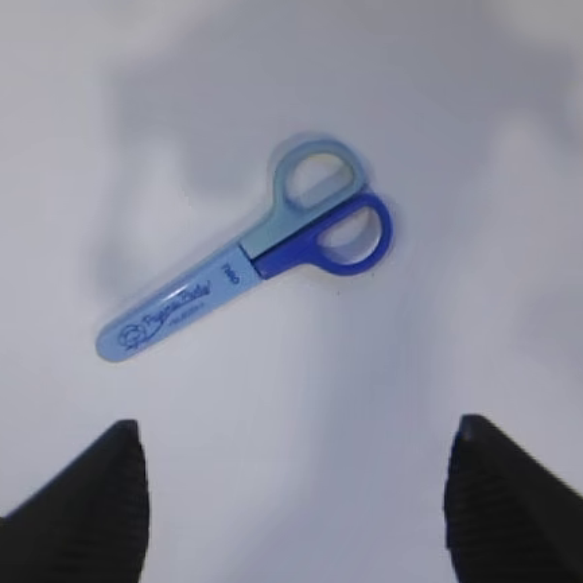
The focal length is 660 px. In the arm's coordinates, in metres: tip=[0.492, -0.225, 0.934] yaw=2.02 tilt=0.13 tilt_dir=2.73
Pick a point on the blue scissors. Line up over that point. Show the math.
Blue scissors: pixel (247, 263)
Going straight down, the gripper lands at: (254, 246)
Error right in the picture ~ -0.003 m
Error up in the picture ~ -0.006 m
Picture right, in the arm's axes = (cos(yaw), sin(yaw)) = (cos(2.02), sin(2.02)) = (-0.434, 0.901)
Picture up, in the arm's axes = (-sin(yaw), cos(yaw)) = (-0.901, -0.434)
Move = error right * picture right + error up * picture up = -0.003 * (-0.434, 0.901) + (-0.006) * (-0.901, -0.434) = (0.007, 0.000) m
Goal = tip + move = (0.492, -0.225) + (0.007, 0.000) = (0.499, -0.225) m
Length of the move = sqrt(0.007**2 + 0.000**2) = 0.007 m
Lined up before the move (within 0.02 m)? 0.007 < 0.02, so yes
